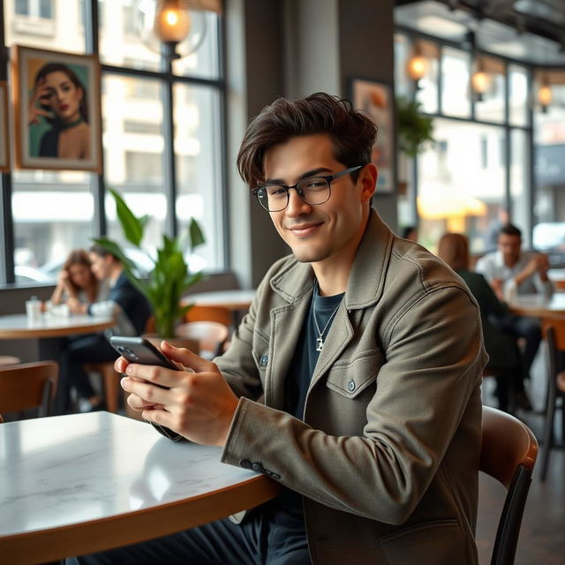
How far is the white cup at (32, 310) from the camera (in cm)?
439.1
